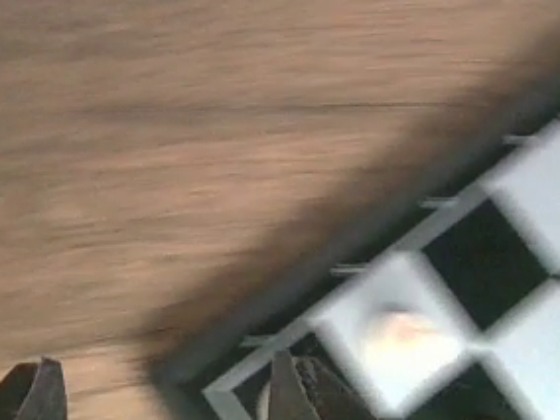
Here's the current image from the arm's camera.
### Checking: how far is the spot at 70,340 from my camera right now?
Close to 21.3 cm.

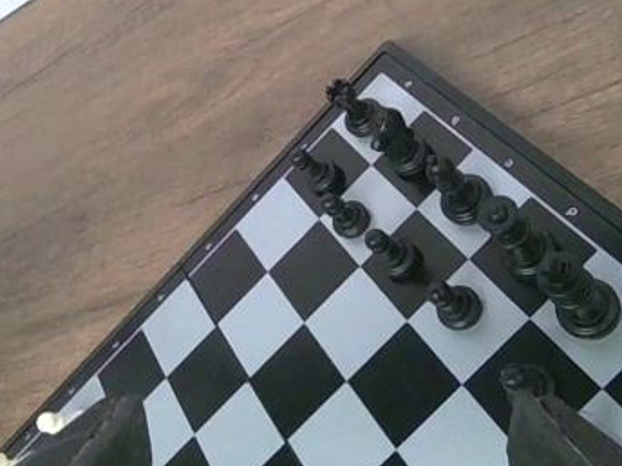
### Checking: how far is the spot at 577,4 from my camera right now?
Close to 28.9 cm.

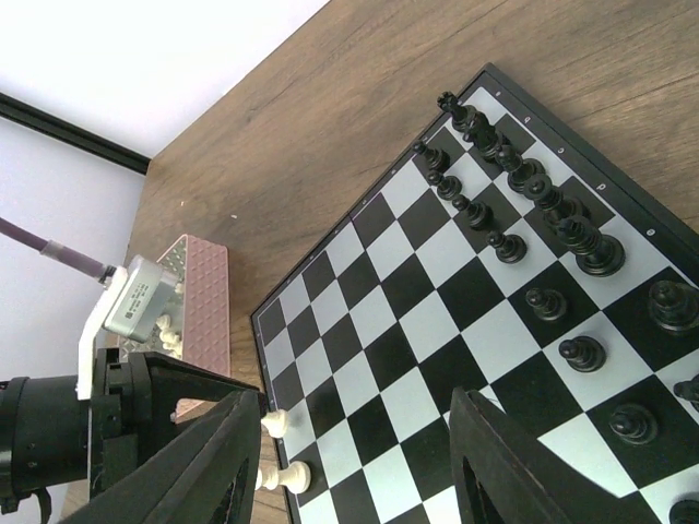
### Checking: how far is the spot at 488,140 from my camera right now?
Close to 24.2 cm.

